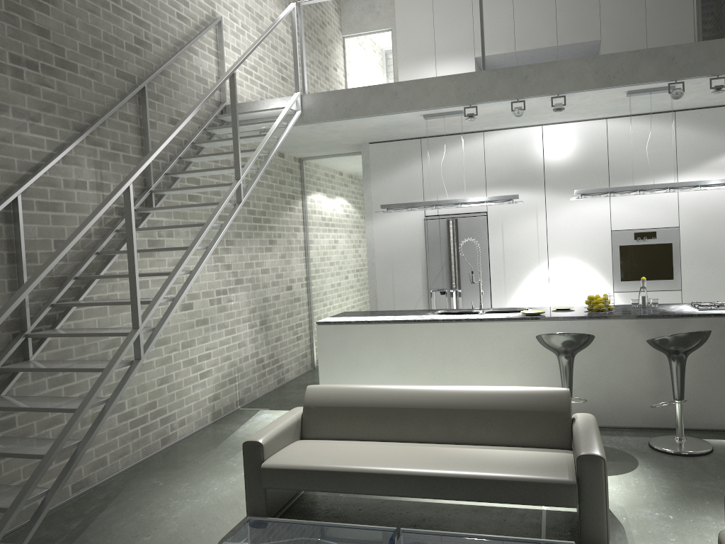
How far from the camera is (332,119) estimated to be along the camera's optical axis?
6438mm

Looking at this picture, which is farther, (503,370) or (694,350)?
(503,370)

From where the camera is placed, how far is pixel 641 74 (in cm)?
559

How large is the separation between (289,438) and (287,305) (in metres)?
4.13

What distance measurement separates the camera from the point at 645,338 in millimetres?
5314

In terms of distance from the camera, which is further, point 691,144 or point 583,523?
point 691,144

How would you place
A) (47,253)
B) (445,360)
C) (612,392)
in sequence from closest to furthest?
1. (47,253)
2. (612,392)
3. (445,360)

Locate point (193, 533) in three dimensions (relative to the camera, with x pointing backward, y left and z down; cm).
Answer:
(-380, 102, 158)

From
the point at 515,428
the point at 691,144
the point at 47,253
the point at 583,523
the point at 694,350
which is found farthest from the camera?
the point at 691,144

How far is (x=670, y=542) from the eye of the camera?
11.0ft

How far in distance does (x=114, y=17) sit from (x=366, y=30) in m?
6.40

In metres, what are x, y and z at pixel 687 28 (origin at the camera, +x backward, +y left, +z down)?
(-8.69, -4.49, -3.37)

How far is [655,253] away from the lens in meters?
6.99

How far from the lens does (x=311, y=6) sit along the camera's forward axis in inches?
377

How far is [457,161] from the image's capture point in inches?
298

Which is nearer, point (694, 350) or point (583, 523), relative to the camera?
point (583, 523)

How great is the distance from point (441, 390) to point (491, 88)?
10.4ft

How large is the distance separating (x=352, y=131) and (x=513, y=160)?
6.36ft

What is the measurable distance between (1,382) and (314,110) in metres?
3.90

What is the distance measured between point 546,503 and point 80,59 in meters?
4.43

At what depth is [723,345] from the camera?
16.9 feet

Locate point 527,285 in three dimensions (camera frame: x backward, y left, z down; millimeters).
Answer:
(-7414, -1952, 155)

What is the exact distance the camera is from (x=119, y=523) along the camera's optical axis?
13.1ft
